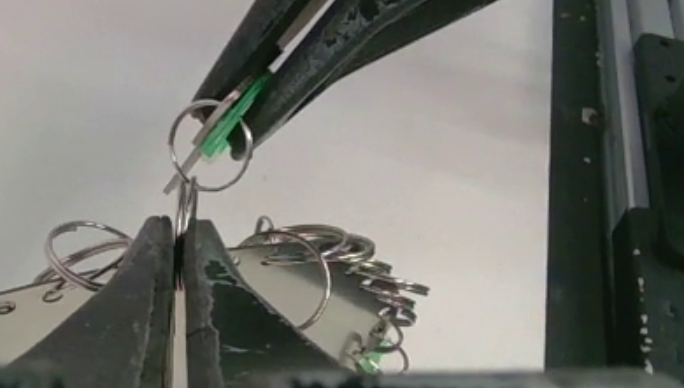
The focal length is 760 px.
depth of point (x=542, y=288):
373 millimeters
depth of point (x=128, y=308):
96 millimeters
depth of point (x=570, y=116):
486 millimeters
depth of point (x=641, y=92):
484 millimeters
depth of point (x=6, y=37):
404 millimeters
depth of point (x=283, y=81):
143 millimeters
